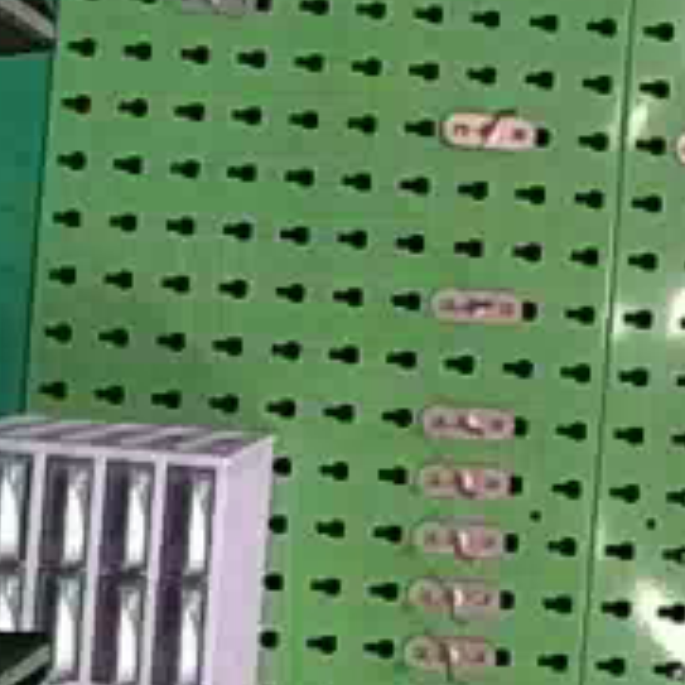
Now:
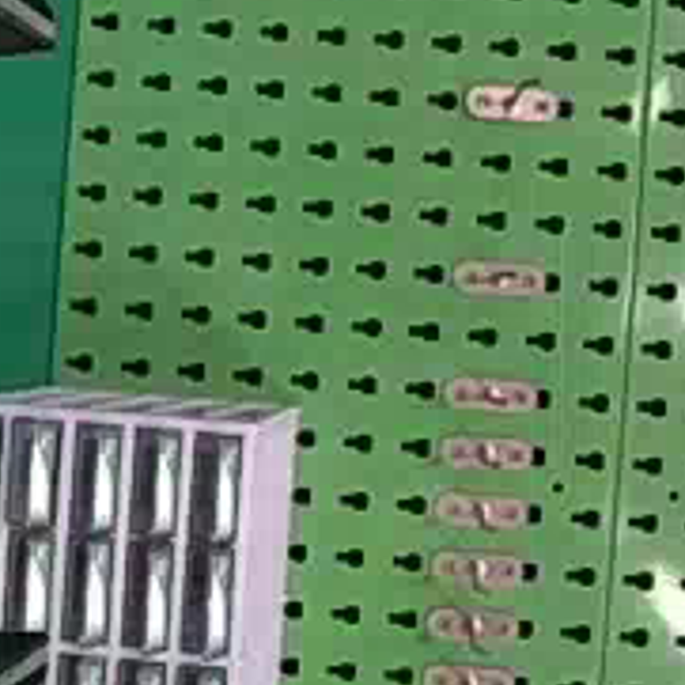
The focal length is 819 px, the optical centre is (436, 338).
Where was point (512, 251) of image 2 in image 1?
[489, 279]
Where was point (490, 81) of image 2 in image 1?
[466, 109]
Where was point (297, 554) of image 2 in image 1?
[272, 583]
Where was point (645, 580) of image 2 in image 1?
[622, 609]
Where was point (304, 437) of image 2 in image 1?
[280, 465]
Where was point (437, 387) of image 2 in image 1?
[413, 415]
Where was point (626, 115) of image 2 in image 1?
[602, 144]
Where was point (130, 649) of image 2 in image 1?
[100, 684]
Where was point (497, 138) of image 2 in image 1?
[474, 165]
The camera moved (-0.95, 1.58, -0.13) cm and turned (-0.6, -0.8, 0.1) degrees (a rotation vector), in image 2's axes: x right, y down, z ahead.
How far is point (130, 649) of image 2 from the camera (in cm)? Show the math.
In image 1: (100, 684)
Lens distortion: small
Without the rotation = (100, 684) rotated by (0.6, 0.8, -0.1) degrees = (115, 673)
Parallax in y = 673 - 649 = 24 px
Pixels from centre = 673 - 338 = 335 px
Depth = (focal length × move down - pixels from centre × move ahead) / parallax = (819 × 1.58 - 335 × (-0.13)) / 24 = (1294.02 - (-43.55)) / 24 = 1337.57 / 24 = 55.7 cm
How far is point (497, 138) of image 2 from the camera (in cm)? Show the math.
In image 1: (474, 165)
Lens distortion: small
Without the rotation = (474, 165) rotated by (0.6, 0.8, -0.1) degrees = (485, 156)
Parallax in y = 156 - 138 = 18 px
Pixels from centre = 156 - 338 = -182 px
Depth = (focal length × move down - pixels from centre × move ahead) / parallax = (819 × 1.58 - (-182) × (-0.13)) / 18 = (1294.02 - 23.66) / 18 = 1270.36 / 18 = 70.6 cm
